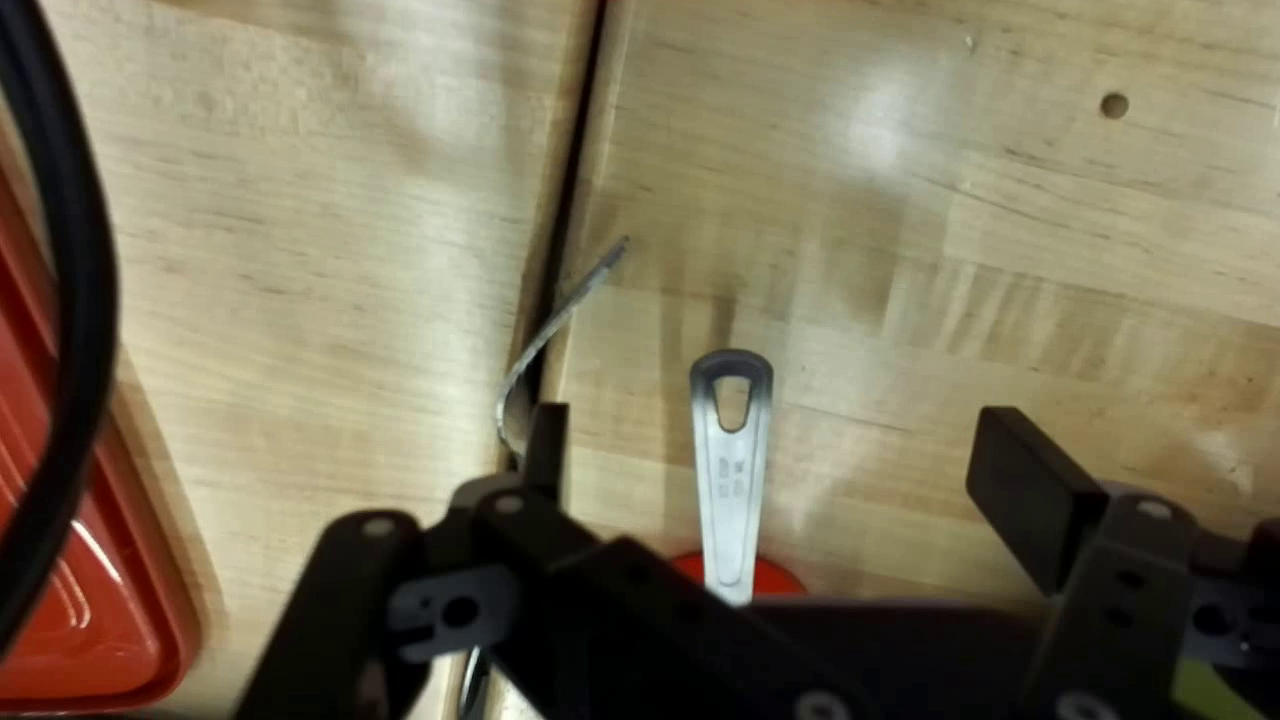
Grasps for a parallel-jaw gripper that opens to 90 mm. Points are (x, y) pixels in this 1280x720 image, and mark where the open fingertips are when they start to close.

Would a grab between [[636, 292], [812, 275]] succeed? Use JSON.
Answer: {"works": false, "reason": "slips"}

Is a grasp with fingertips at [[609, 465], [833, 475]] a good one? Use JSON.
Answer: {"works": true}

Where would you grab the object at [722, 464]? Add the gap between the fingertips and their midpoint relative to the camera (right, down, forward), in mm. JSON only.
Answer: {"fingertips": [[648, 433], [792, 436]], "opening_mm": 40, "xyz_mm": [22, 21, 205]}

